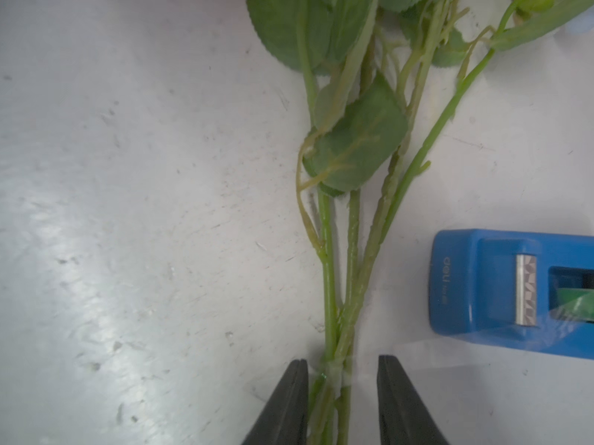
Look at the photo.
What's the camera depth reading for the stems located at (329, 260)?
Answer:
Seen from the camera, the stems located at (329, 260) lies at a depth of 10.8 cm.
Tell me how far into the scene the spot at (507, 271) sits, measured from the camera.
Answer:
Looking through the camera, the spot at (507, 271) is about 8.9 cm away.
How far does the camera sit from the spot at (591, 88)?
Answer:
The camera sees the spot at (591, 88) at a depth of 17.3 cm.
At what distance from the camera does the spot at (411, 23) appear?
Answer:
Relative to the camera, the spot at (411, 23) sits at a depth of 11.9 cm.
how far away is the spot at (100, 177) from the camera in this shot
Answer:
The camera sees the spot at (100, 177) at a depth of 9.3 cm.
